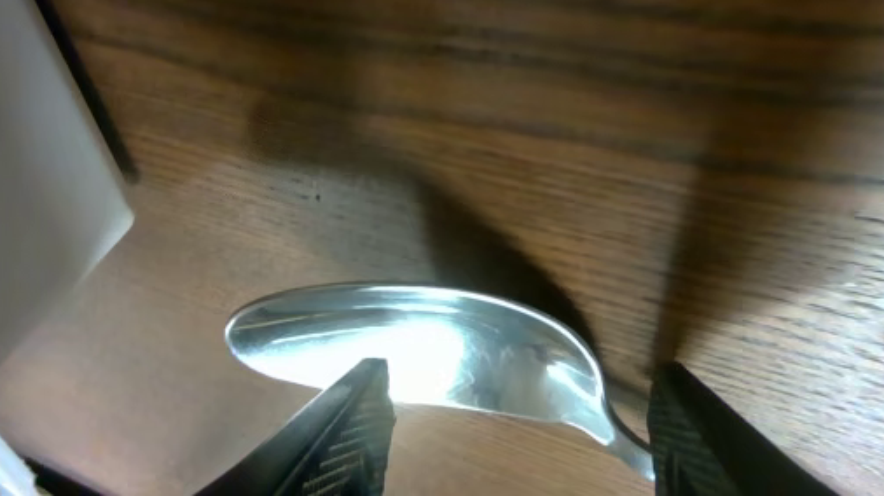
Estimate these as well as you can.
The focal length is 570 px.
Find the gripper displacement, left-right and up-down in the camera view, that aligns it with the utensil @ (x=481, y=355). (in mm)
6 millimeters left, then 1 millimeter up
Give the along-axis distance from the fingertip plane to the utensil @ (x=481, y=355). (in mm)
7 millimeters
